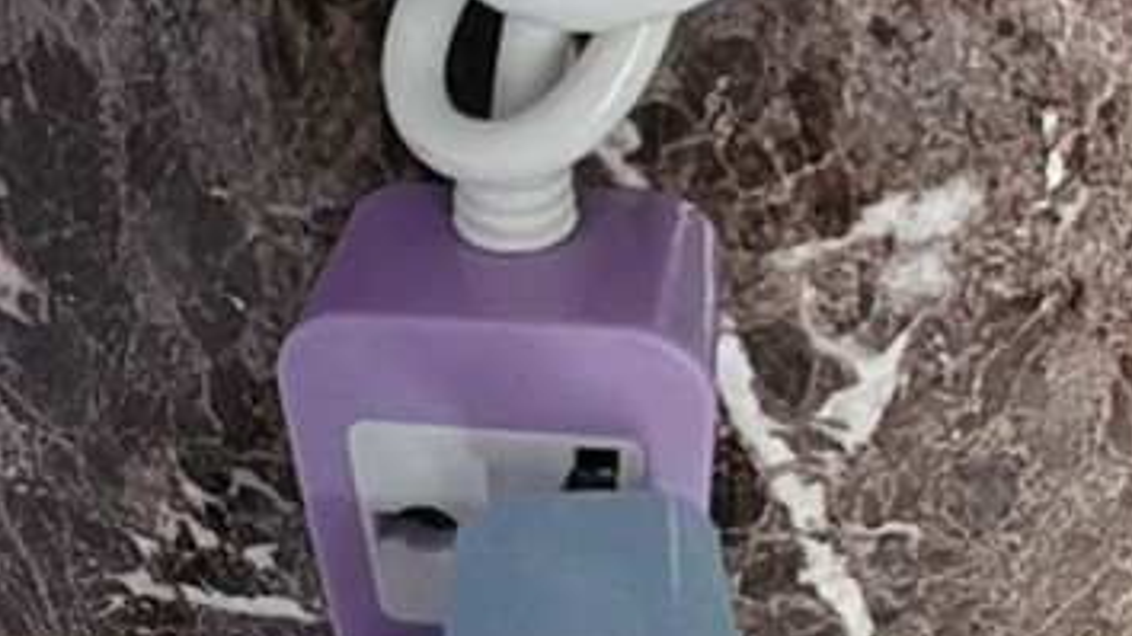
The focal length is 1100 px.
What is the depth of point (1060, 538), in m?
0.157
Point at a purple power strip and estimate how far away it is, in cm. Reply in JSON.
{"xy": [430, 330], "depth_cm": 11.3}
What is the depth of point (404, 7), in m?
0.113
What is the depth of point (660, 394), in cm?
11.4
